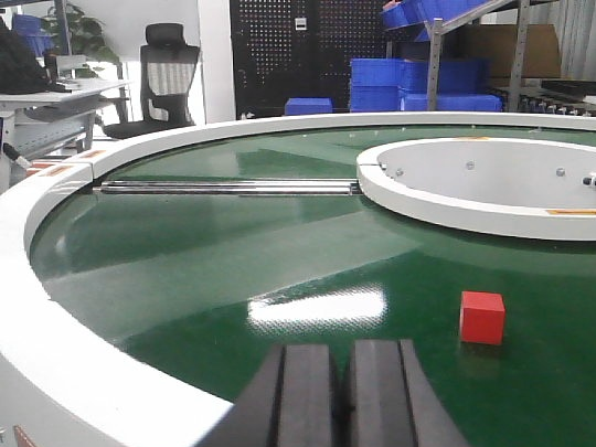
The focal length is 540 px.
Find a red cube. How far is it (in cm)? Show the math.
Position in the image: (481, 325)
Opposite edges: (480, 342), (484, 293)
Apparent size = √((484 − 480)² + (342 − 293)²) = 49 px
Actual size ≈ 4.5 cm
Distance = focal length × actual size / apparent size = 540 × 4.5 / 49 = 49.6 cm
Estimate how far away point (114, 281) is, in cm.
60.2
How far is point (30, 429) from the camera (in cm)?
39.3
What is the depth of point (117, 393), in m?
0.348
